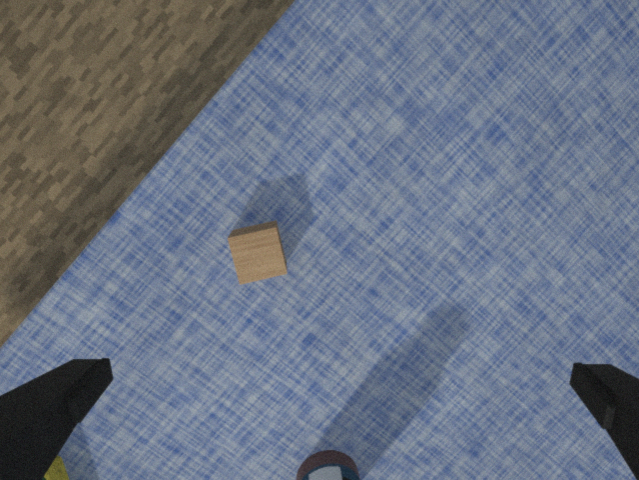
Q1. nearer the camera? the spot at pixel (612, 288) or the cube seen at (258, 252)
A1. The cube seen at (258, 252) sits closer.

Q2. nearer the camera? the spot at pixel (243, 110) or the spot at pixel (630, 273)
A2. The spot at pixel (243, 110) sits closer.

Q3. how far away is the spot at pixel (319, 248) from the camera in this shot
A3. 309 mm from the camera.

Q4. The spot at pixel (572, 193) is how far from the camera?
A4. I'd say 317 mm.

Q5. Is the spot at pixel (472, 174) in excess of 550 mm from the lens?
A5. Nope

Q6. please estimate depth for the spot at pixel (399, 278)
A6. Its depth is about 318 mm.

Q7. For the log: distance between the spot at pixel (612, 288) and the cube seen at (258, 252)?
A7. Roughly 264 mm.

